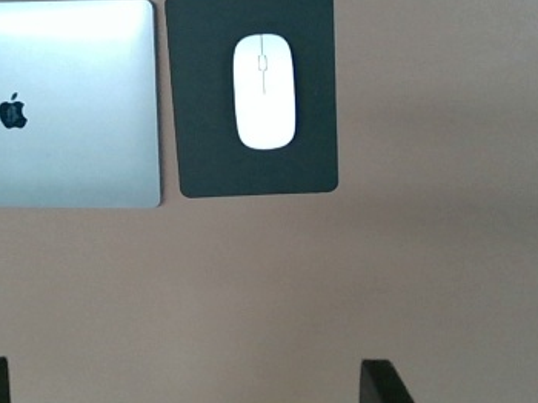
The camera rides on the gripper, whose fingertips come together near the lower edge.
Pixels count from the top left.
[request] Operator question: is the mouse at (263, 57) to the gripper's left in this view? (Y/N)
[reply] N
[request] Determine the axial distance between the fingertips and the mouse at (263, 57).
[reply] about 16.6 in
